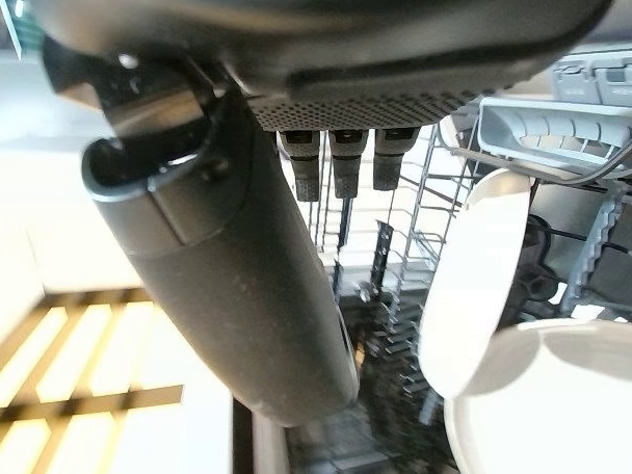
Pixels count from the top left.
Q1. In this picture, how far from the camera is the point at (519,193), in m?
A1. 0.250 meters

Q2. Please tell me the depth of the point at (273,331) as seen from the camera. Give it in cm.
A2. 6.8 centimeters

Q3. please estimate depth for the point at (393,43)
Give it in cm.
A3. 4.5 centimeters

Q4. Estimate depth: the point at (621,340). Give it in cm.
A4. 22.8 centimeters

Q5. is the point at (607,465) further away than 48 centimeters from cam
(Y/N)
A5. N

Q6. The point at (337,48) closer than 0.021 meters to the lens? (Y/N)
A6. N

